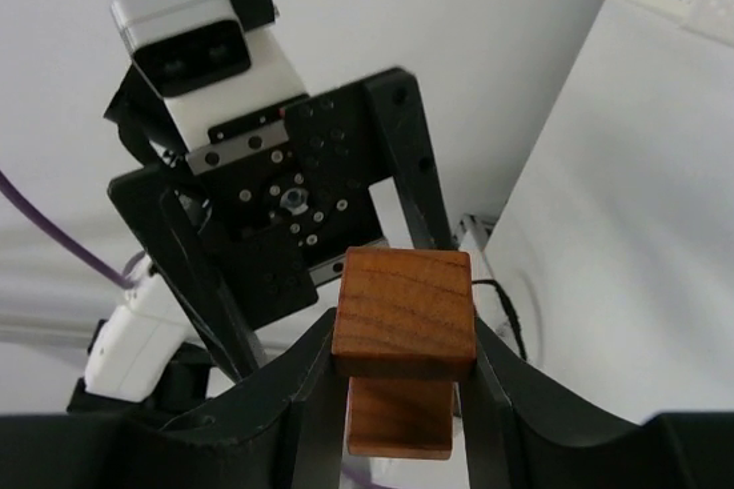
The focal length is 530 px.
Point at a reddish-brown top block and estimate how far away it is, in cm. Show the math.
Position in the image: (404, 327)
Opposite edges: (337, 311), (473, 316)
Size in pixels = sqrt((473 - 337)^2 + (316 - 311)^2) = 136 px
Real size ≈ 3.0 cm
Distance from the camera = focal length * real size / size in pixels = 530 * 3.0 / 136 = 11.7 cm
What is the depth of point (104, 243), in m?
0.805
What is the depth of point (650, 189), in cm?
48.3
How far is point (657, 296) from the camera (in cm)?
45.6
